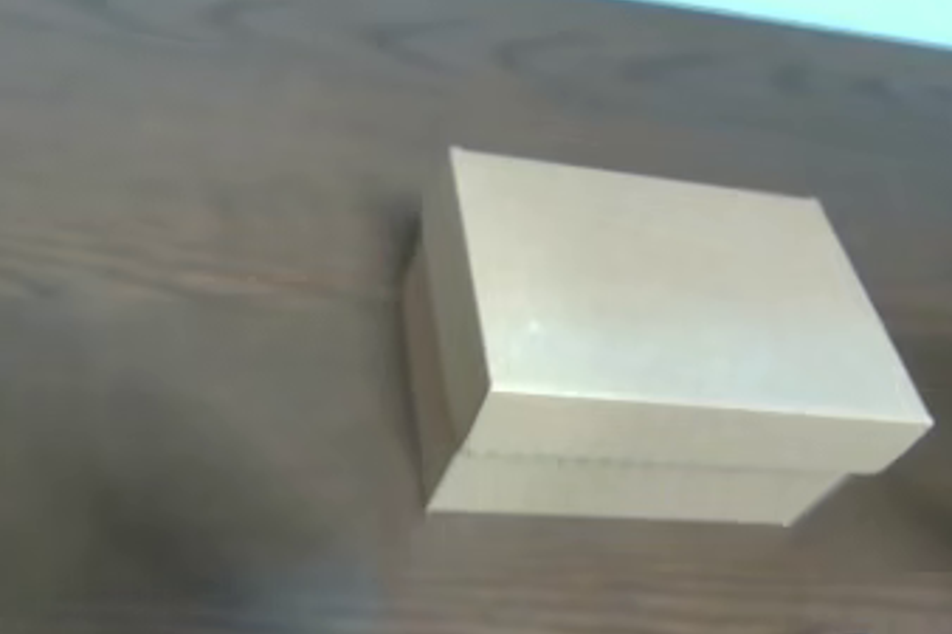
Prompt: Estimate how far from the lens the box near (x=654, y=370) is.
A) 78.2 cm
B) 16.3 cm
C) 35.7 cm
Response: C

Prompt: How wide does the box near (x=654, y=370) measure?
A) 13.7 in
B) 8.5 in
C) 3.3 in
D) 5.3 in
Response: B

